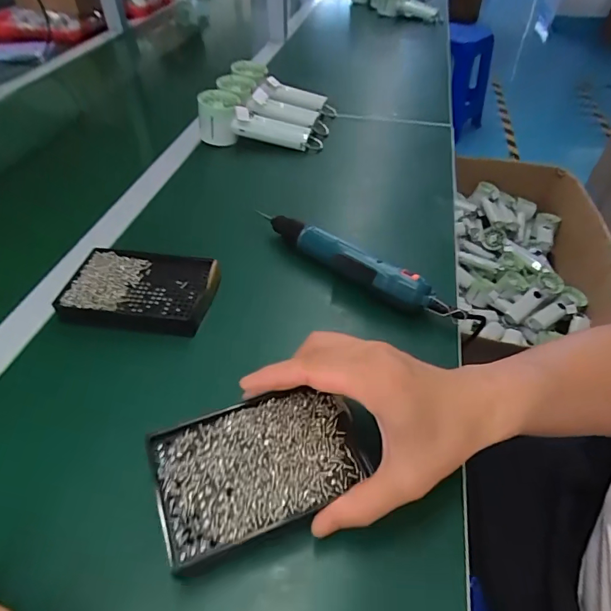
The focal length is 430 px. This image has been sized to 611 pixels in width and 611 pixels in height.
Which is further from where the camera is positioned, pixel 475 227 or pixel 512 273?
pixel 475 227

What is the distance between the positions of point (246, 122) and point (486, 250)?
0.861m

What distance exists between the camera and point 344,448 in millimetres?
300

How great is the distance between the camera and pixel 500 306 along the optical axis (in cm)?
111.9

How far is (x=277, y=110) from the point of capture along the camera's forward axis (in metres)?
0.705

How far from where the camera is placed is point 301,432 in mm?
305

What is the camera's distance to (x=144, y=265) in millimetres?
455

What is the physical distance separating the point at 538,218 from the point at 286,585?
52.87 inches

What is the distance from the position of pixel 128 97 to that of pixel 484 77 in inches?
81.27

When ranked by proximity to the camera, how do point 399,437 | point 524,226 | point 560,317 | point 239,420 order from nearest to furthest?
point 399,437, point 239,420, point 560,317, point 524,226

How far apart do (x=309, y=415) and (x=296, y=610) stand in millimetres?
118

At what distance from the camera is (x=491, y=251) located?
122.9 centimetres

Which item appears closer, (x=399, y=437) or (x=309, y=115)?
(x=399, y=437)

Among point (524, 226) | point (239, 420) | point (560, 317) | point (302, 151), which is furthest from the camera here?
point (524, 226)

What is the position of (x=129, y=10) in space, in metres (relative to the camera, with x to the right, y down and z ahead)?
(-0.555, -0.929, 1.352)

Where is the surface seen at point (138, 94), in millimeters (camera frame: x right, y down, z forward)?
(-489, -618, 1255)

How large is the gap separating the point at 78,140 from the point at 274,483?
4.116ft

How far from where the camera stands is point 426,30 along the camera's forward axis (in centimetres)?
123.5

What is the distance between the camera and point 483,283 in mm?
1162

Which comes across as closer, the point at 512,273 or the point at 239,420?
the point at 239,420

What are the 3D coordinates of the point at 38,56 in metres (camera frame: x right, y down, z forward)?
(-0.674, -0.629, 1.081)

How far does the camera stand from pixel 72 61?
3.468 feet

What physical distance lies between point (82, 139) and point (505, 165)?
124.4 cm
